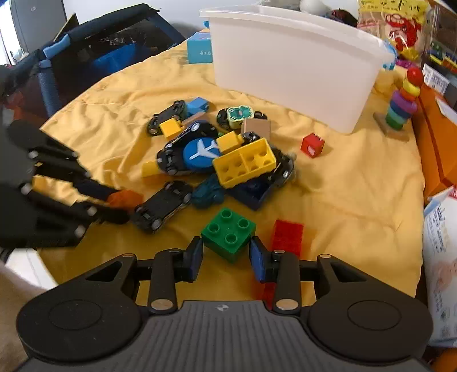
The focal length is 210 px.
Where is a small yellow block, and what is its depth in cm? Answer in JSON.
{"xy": [170, 128], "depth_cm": 23.3}
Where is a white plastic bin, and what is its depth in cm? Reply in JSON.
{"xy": [316, 66], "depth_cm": 21.7}
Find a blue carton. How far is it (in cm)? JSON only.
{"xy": [199, 49], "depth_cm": 39.0}
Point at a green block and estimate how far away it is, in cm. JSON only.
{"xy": [227, 234], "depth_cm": 14.7}
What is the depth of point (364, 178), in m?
0.215
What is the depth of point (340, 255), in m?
0.167
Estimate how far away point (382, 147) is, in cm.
24.7
